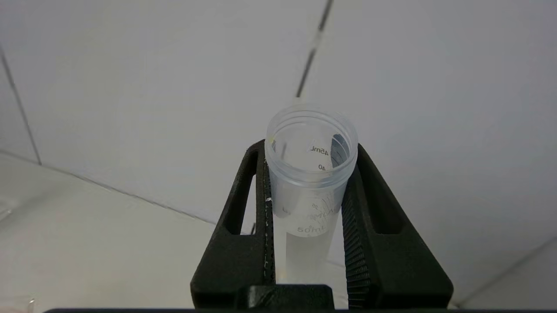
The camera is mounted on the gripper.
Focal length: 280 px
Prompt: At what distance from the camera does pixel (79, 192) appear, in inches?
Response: It's about 18.4in away.

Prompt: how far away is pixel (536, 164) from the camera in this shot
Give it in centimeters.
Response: Estimated at 32.1cm.

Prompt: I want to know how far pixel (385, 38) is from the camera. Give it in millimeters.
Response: Its depth is about 276mm.

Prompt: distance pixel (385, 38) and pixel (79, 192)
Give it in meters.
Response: Somewhere around 0.508m.

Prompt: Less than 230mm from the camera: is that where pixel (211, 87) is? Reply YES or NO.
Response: NO

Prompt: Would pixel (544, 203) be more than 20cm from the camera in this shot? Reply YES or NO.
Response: YES

